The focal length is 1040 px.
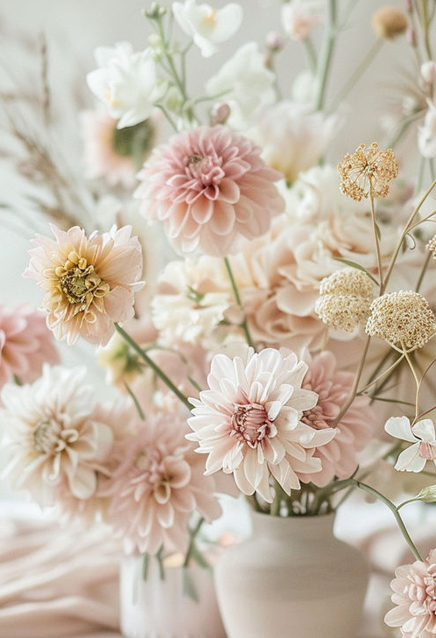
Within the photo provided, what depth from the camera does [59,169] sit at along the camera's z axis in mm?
1434

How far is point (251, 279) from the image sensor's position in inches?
32.0

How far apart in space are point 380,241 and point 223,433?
263 mm

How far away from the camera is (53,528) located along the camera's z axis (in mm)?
1083

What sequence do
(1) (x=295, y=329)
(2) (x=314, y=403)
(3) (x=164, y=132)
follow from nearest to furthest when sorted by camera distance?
1. (2) (x=314, y=403)
2. (1) (x=295, y=329)
3. (3) (x=164, y=132)

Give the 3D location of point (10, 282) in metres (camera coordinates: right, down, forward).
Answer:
(-0.30, -0.05, 1.50)

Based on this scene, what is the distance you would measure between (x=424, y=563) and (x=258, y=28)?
3.08 feet

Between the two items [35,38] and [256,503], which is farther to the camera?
[35,38]

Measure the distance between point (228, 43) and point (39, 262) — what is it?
849mm

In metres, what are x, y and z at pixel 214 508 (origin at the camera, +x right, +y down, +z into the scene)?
(0.00, 0.15, 0.79)

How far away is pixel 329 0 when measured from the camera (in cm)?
101

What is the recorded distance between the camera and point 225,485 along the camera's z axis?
2.62 feet

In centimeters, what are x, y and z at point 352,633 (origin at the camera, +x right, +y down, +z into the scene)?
(11, 25, 83)

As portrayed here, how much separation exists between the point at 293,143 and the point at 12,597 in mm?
471

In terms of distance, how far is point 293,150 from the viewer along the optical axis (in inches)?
34.5

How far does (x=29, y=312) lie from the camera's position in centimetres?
90

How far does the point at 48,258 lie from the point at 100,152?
41 cm

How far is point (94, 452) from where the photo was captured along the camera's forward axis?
2.70ft

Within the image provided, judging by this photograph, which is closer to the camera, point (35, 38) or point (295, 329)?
point (295, 329)

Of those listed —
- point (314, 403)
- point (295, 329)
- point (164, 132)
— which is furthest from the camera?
point (164, 132)

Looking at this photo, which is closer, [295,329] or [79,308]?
[79,308]

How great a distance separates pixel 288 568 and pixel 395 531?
0.26m

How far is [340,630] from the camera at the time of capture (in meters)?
0.81
